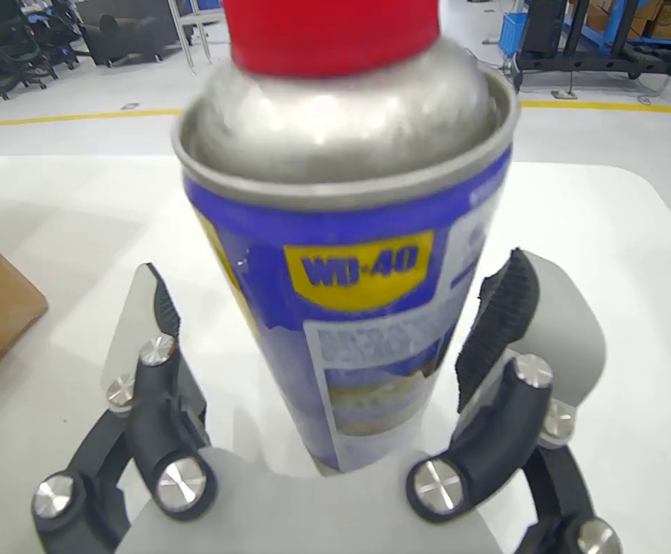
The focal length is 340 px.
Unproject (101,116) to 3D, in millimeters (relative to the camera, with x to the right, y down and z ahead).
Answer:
(-1814, -1229, 2415)

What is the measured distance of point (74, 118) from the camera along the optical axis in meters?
2.457

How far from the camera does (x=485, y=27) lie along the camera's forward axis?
9.996ft

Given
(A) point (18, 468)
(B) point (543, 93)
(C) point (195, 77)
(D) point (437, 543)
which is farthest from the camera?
(C) point (195, 77)

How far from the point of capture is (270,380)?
0.194m

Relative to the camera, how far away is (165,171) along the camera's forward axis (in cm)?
35.3

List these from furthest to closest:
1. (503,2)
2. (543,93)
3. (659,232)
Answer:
1. (503,2)
2. (543,93)
3. (659,232)

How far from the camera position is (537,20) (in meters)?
1.701

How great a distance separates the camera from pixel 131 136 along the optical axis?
2077 mm

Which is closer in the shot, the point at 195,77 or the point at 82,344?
the point at 82,344

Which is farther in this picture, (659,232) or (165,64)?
(165,64)

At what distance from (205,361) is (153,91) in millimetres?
3339

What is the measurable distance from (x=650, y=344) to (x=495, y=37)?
3518 mm

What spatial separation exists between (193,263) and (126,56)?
465.3 centimetres

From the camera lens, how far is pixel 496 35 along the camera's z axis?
279.6cm

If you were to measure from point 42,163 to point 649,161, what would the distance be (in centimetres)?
196.2

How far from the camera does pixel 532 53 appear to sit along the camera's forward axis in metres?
1.821

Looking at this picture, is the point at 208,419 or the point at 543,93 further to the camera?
the point at 543,93

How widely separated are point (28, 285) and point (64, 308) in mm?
28

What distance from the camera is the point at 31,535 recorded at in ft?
0.493

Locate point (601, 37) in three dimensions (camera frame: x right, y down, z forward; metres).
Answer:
(1.768, -1.580, 2.049)

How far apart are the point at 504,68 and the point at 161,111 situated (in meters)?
2.414

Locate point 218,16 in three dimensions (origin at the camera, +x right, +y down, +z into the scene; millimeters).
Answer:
(-1000, -2190, 2621)
